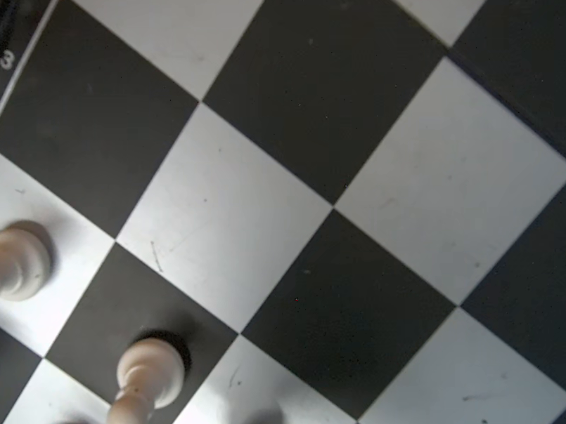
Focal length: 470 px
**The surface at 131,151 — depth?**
104 mm

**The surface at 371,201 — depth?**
106 mm

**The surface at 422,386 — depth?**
113 mm

